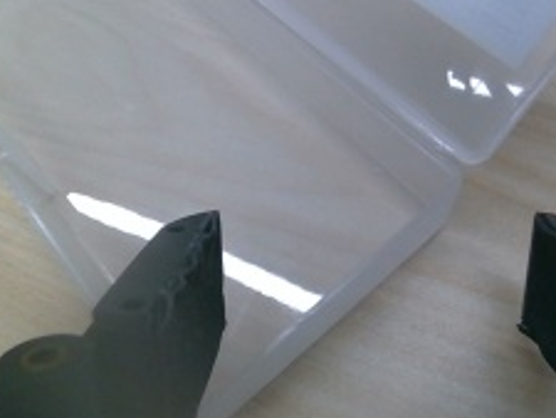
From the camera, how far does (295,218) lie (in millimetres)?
127

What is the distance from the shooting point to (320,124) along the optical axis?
5.46 inches

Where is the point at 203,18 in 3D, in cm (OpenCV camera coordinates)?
(-2.1, -5.7, 16.3)

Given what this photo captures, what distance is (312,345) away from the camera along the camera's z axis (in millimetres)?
112

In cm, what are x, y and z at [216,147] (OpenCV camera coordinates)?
(-1.5, -1.6, 14.0)

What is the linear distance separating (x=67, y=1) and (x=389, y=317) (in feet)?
0.459

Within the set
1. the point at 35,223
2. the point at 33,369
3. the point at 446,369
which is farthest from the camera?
the point at 35,223

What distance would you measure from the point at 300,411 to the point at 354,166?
5.8 centimetres

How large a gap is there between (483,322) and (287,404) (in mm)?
44

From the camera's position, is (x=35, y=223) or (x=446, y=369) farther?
(x=35, y=223)

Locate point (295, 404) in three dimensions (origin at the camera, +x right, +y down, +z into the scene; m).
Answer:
(0.004, 0.039, 0.107)

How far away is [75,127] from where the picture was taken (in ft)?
0.491

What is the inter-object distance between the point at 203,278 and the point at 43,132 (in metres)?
0.089

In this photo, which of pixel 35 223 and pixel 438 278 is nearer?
pixel 438 278

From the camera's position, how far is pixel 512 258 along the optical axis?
0.115m

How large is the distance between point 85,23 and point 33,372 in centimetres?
13.3

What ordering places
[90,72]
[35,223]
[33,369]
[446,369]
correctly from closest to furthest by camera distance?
[33,369] → [446,369] → [35,223] → [90,72]

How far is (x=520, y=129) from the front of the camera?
5.09 inches

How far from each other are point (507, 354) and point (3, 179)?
0.425 feet

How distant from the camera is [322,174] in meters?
0.132

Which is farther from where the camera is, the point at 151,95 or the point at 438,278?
the point at 151,95

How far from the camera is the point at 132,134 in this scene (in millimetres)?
146

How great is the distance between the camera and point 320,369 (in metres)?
0.110
